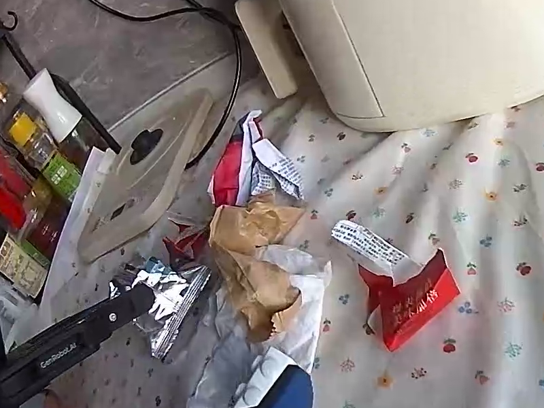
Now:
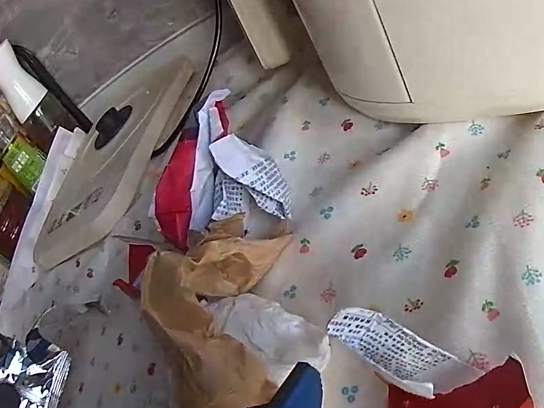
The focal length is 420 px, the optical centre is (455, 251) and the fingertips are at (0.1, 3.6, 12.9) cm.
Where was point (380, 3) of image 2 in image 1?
[358, 48]
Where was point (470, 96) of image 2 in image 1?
[423, 109]
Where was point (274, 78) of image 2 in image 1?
[285, 105]
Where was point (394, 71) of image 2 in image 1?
[370, 94]
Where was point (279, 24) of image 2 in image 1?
[289, 65]
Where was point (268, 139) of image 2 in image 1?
[284, 148]
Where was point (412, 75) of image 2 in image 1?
[382, 97]
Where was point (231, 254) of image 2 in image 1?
[268, 211]
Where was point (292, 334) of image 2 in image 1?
[306, 263]
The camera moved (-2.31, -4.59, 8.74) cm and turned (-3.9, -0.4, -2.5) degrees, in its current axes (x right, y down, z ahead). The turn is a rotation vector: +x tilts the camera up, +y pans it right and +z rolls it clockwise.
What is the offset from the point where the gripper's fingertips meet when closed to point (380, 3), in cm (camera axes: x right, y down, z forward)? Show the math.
In image 1: (358, 48)
Lens distortion: too large to triangulate
Depth by eye ≈ 14.3 cm
Right of the camera ≈ -3.0 cm
Down from the camera ≈ -9.8 cm
From the fingertips = (right, down, depth) − fingertips = (-3.0, -9.8, 14.3) − (0.1, 3.6, 12.9) = (-3.1, -13.4, 1.4) cm
Would closing now pinch that exact spot? no
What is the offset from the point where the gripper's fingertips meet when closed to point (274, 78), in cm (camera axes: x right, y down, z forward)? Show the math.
In image 1: (285, 105)
Lens distortion: noticeable, but triangulation still works here
With the camera's turn undone = (285, 105) rotated by (3.9, 0.4, 2.5) degrees = (291, 65)
Shift in x = 291 − 274 = 17 px
Pixels from centre = 291 − 455 = -164 px
Depth = (focal length × move right − pixels from centre × move ahead) / shift = (420 × (-2.31) − (-164) × 8.74) / 17 = (-970.2 − (-1433.36)) / 17 = 463.16 / 17 = 27.2 cm
Right of the camera ≈ -13.4 cm
Down from the camera ≈ -12.8 cm
From the fingertips = (right, down, depth) − fingertips = (-13.4, -12.8, 27.2) − (0.1, 3.6, 12.9) = (-13.5, -16.4, 14.3) cm
Would closing now pinch that exact spot? no
